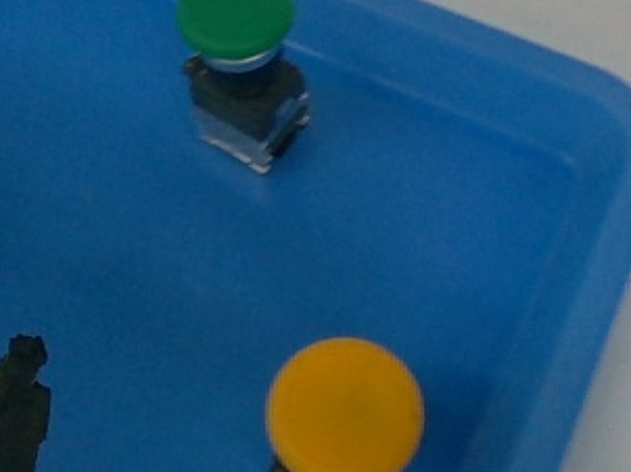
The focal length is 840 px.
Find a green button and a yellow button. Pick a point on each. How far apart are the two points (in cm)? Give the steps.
Green button: pixel (237, 17), depth ~ 28.4 cm
Yellow button: pixel (343, 416), depth ~ 21.8 cm
Offset across the image ~ 12.3 cm
Depth offset = 28.4 - 21.8 = 6.6 cm
Total distance = sqrt(offset across the image**2 + depth offset**2) = sqrt(12.3**2 + 6.6**2) = 14.0 cm
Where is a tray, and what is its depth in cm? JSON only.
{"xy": [49, 278], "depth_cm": 32.0}
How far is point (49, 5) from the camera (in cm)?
39.6
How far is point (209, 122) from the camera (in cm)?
32.2
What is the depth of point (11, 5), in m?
0.397
